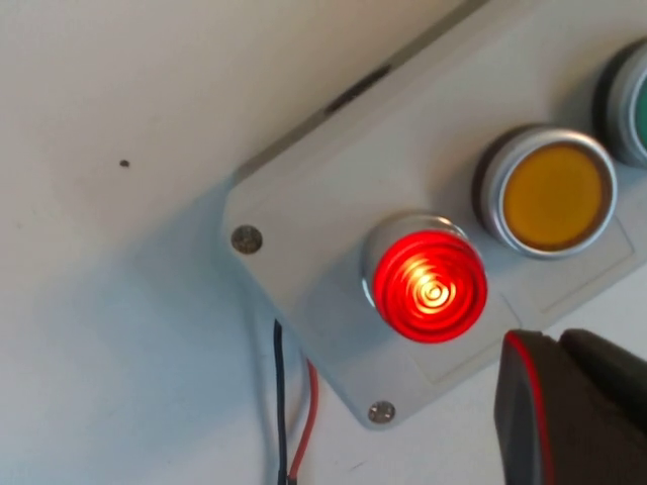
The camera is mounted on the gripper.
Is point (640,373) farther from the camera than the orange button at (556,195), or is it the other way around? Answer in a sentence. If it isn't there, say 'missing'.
I'd go with the orange button at (556,195).

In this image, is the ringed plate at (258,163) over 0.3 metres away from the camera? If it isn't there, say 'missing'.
missing

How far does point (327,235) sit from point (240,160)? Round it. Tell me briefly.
Just about 0.07 metres.

